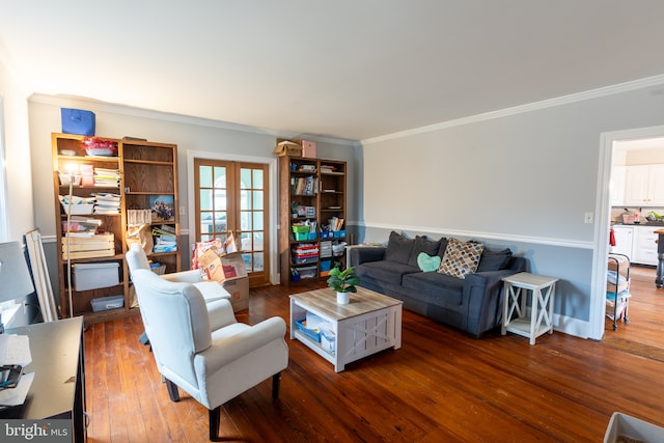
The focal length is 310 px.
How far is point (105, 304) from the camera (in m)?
3.465
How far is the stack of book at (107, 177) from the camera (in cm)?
338.1
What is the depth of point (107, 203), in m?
3.379
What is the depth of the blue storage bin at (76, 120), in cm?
325.8
